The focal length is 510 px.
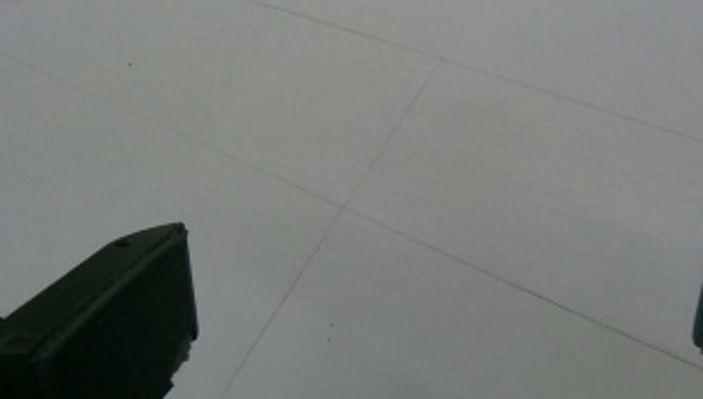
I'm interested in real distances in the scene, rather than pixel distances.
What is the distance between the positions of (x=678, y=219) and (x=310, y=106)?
17.0 centimetres

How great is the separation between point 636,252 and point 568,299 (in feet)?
0.11

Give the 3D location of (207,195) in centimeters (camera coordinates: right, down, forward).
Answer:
(-6.5, -0.1, 23.9)

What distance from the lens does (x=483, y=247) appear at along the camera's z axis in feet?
0.66

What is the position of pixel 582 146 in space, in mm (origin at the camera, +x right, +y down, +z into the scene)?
(100, -23, 213)

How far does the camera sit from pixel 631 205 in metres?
0.20

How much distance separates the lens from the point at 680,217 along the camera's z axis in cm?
19.0

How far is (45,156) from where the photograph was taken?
10.68 inches

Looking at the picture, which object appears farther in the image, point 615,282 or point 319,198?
point 319,198

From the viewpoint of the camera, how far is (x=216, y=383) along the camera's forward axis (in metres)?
0.20

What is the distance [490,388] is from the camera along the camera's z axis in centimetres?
17.5

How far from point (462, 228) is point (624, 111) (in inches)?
3.63

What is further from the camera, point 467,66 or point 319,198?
point 467,66

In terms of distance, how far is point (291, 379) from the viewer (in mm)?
191

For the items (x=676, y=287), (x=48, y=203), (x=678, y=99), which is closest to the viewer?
(x=676, y=287)

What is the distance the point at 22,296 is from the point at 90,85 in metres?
0.12

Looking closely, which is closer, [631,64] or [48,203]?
[631,64]

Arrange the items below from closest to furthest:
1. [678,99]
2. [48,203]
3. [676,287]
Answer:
[676,287]
[678,99]
[48,203]

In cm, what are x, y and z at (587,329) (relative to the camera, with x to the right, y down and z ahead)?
(8.6, 4.7, 17.7)

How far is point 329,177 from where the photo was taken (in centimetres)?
23.1

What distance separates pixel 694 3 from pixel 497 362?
0.670 ft

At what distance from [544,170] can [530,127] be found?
2.3cm

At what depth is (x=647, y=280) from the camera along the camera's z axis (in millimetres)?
181
